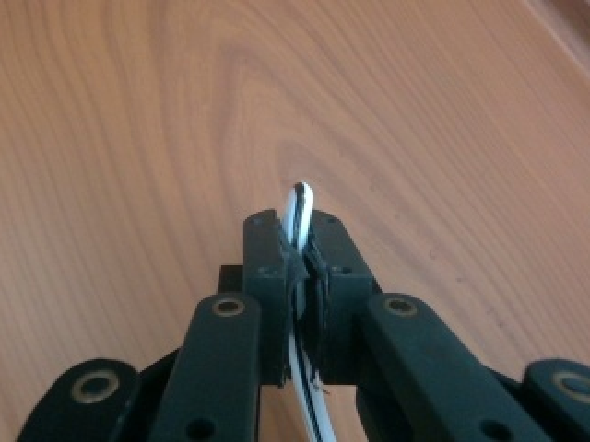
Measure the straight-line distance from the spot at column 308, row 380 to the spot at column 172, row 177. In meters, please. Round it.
They're about 0.09 m apart.
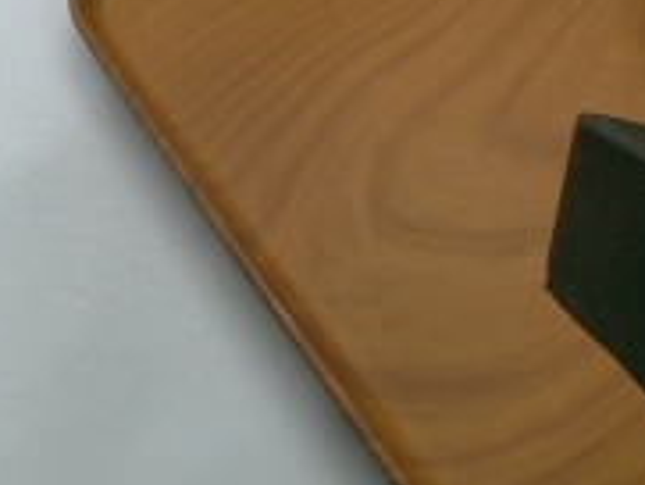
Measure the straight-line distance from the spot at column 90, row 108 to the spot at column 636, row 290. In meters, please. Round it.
They're about 0.16 m apart.
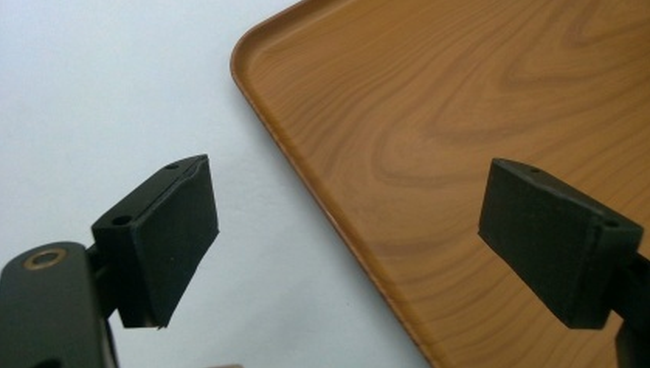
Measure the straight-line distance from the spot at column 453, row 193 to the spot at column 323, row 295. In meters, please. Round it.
They're about 0.08 m apart.
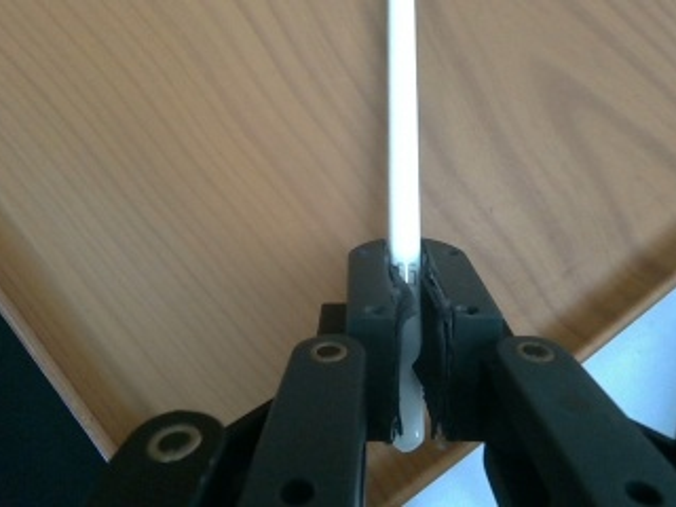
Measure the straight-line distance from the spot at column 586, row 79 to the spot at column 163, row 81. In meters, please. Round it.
They're about 0.11 m apart.
